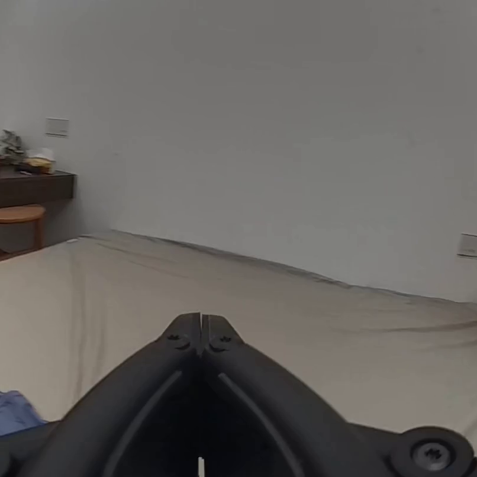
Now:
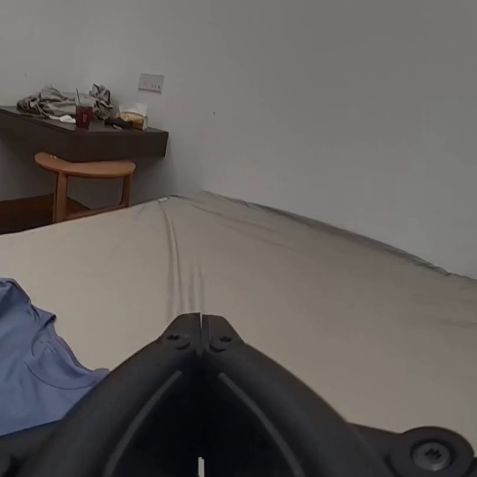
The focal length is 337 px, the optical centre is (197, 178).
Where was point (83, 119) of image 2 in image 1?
out of view
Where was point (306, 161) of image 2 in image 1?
[203, 194]
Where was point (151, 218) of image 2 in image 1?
[60, 258]
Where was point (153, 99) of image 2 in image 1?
[59, 143]
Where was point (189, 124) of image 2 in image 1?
[95, 166]
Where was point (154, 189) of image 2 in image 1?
[64, 230]
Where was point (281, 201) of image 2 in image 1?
[184, 233]
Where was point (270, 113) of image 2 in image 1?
[167, 152]
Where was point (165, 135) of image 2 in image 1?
[72, 177]
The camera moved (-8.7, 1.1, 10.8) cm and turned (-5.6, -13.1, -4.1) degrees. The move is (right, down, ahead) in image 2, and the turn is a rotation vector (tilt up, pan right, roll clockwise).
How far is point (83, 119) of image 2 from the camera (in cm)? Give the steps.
In image 1: out of view, so can't triangulate
Estimated depth ≈ 140.1 cm
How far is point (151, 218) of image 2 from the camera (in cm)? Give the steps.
In image 1: (60, 258)
Lens distortion: too large to triangulate
Estimated depth ≈ 119.4 cm
